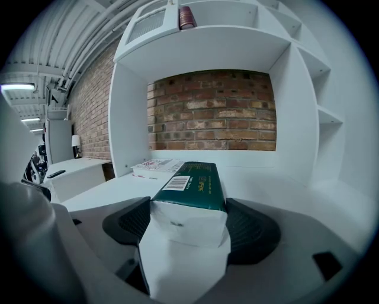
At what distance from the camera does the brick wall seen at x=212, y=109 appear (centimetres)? The brick wall seen at x=212, y=109 sits about 45.5 cm away.
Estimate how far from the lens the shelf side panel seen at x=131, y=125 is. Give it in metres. Maybe 0.376 m.
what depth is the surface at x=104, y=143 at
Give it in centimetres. Maybe 73.8 cm.
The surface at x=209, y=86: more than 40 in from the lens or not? nope
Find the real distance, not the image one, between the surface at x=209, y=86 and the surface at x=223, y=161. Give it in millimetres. Straight line: 427 mm.
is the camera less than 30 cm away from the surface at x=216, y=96 nope
